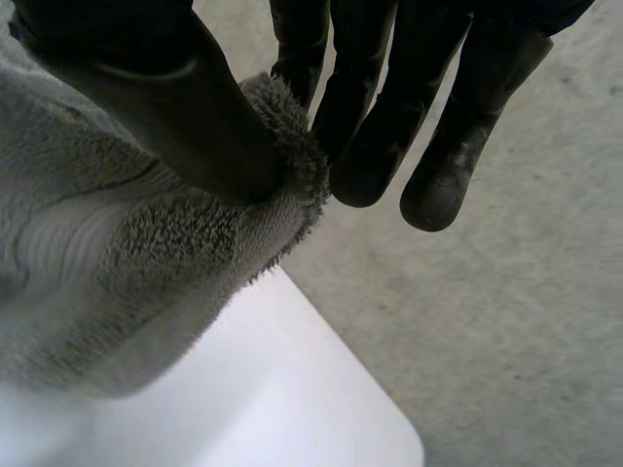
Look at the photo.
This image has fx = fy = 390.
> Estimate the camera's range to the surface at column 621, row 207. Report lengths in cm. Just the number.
57.1
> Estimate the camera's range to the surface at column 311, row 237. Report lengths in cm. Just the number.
74.7
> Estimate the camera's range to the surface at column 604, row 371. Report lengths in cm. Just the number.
60.8
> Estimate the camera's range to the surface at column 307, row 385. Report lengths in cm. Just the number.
57.5
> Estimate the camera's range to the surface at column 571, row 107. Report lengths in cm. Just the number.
57.5
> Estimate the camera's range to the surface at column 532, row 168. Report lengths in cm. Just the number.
60.4
